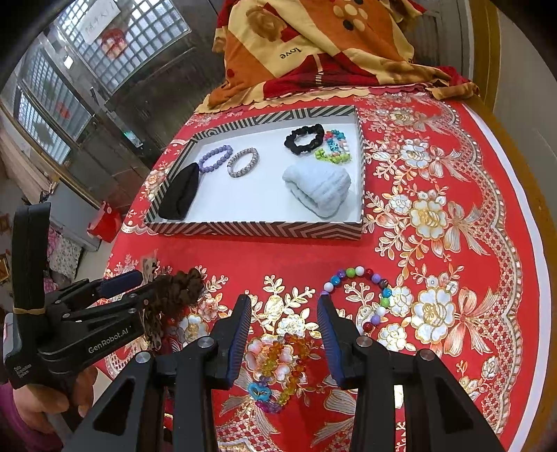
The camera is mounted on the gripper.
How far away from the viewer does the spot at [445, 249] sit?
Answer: About 0.181 meters.
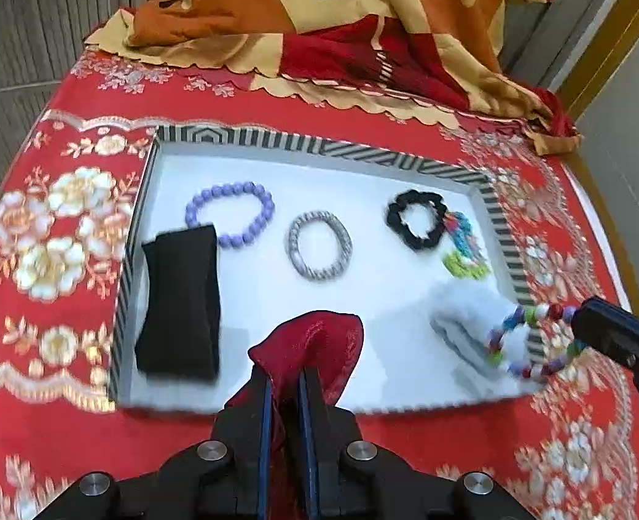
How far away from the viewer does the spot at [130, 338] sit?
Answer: About 0.223 meters.
